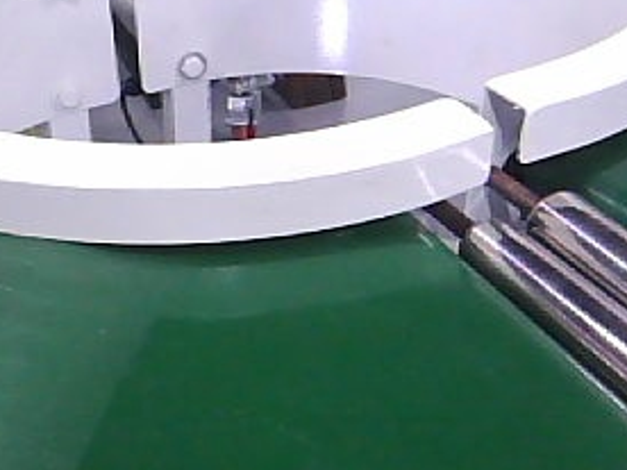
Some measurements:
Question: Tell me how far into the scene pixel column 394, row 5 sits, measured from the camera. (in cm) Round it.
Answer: 104 cm

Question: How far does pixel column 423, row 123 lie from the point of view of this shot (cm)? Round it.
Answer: 56 cm

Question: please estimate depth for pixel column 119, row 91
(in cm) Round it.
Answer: 107 cm

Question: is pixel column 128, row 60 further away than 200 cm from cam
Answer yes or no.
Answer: no

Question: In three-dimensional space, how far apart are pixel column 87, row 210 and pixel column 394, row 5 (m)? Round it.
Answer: 0.59 m

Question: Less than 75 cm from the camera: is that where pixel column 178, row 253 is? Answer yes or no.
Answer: yes

